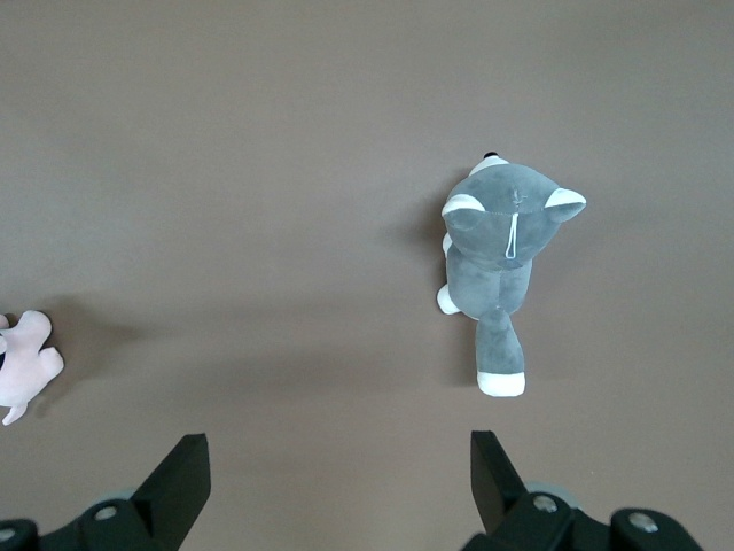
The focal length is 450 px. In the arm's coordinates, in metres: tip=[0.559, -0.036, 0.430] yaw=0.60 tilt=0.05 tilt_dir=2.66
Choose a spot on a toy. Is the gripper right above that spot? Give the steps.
Toy: at (502, 212)
Spot straight below the gripper: (367, 300)
Gap right in the picture: about 0.136 m
Gap up in the picture: about 0.102 m
Picture right, in the arm's axes = (cos(yaw), sin(yaw)) = (cos(0.60), sin(0.60)) = (0.825, 0.565)
Picture up, in the arm's axes = (-sin(yaw), cos(yaw)) = (-0.565, 0.825)
Move = gap right * picture right + gap up * picture up = 0.136 * (0.825, 0.565) + 0.102 * (-0.565, 0.825) = (0.055, 0.161) m
Goal = tip + move = (0.559, -0.036) + (0.055, 0.161) = (0.614, 0.125) m
Distance to move = sqrt(0.055^2 + 0.161^2) = 0.170 m
Lined up (within 0.02 m)? 0.170 >= 0.02, so no
